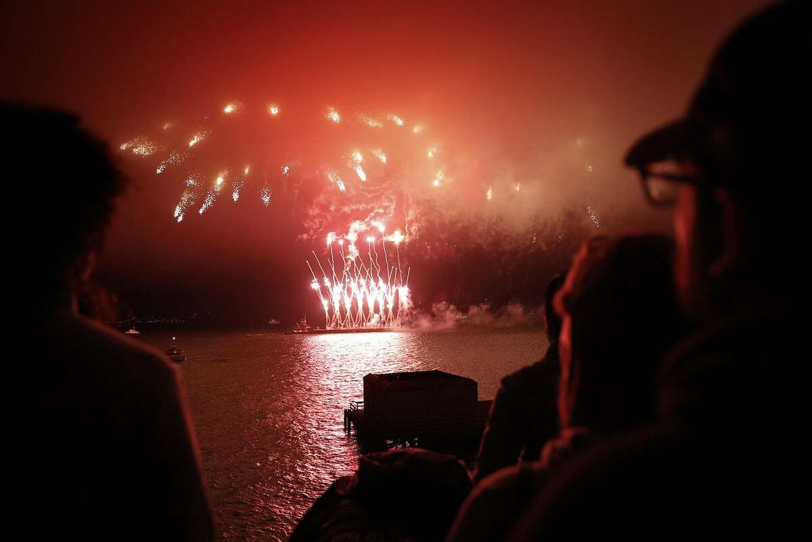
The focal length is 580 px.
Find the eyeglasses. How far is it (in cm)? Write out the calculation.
Location: (665, 182)
Edges: (643, 190), (698, 175)
Size in the image = sqrt((698 - 643)**2 + (190 - 175)**2) = 57 px
Actual size ~ 5.0 cm
Depth = focal length * actual size / size in the image = 580 * 5.0 / 57 = 50.9 cm
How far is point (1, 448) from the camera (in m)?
0.60
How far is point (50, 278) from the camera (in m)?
0.66
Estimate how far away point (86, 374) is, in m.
0.63
